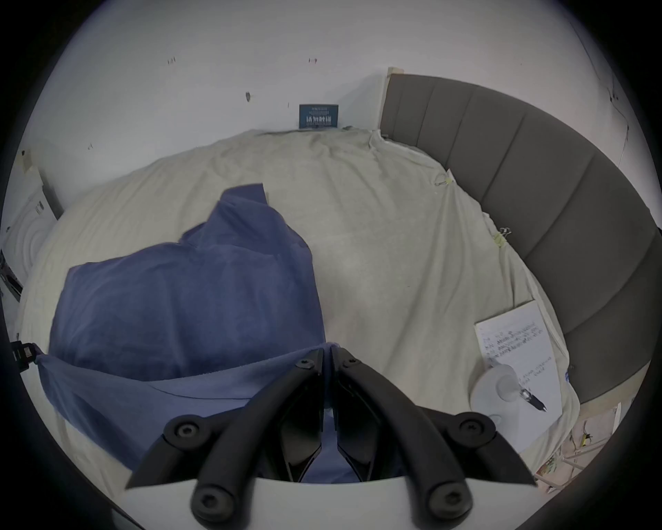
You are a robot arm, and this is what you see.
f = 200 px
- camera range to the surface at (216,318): 7.1 in.
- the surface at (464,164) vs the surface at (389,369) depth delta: 7.1 in.
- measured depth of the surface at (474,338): 7.6 in.
